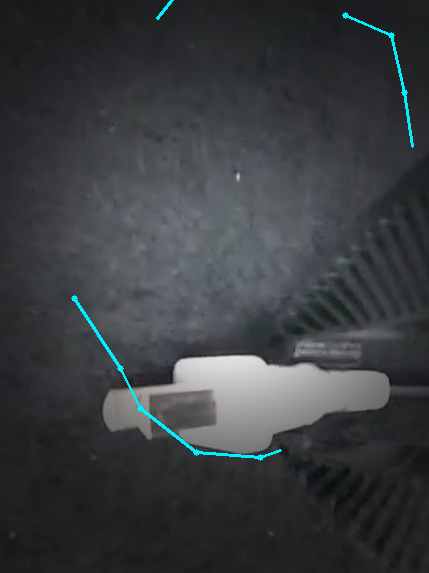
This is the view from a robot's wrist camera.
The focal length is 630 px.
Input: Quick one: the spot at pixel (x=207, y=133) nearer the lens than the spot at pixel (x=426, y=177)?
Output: No.
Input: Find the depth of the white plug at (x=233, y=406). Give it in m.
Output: The camera is 0.097m from the white plug at (x=233, y=406).
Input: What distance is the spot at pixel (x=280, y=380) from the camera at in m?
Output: Approximately 0.102m.
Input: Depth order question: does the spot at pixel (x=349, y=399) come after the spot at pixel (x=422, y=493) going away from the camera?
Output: Yes.
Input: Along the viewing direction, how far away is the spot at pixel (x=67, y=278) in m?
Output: I'd say 0.100m.
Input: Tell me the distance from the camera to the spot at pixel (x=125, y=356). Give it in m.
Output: Depth: 0.102m.
